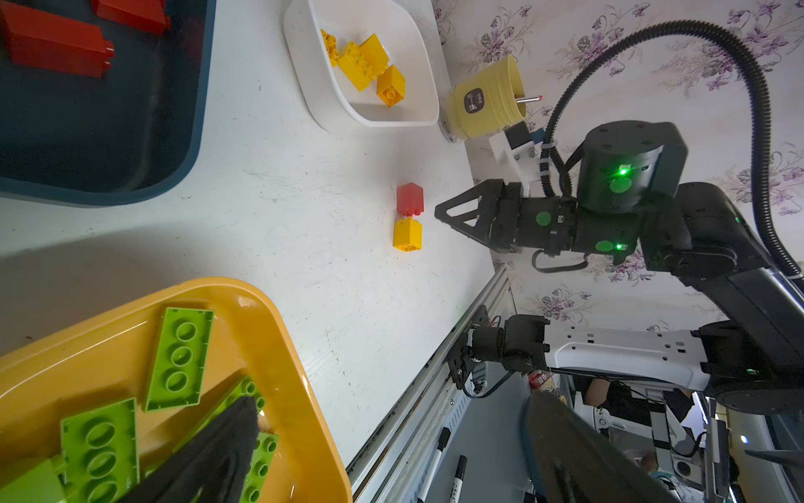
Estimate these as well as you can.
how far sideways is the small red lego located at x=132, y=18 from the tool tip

Left: 19.1 cm

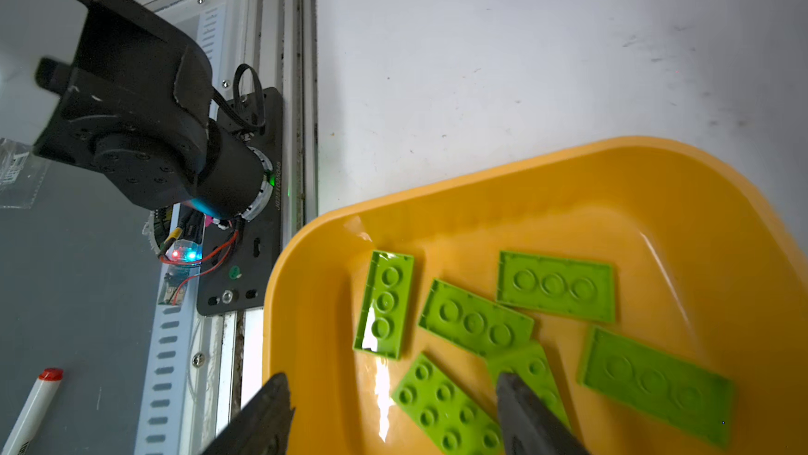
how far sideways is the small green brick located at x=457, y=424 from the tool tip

Right: 4.0 cm

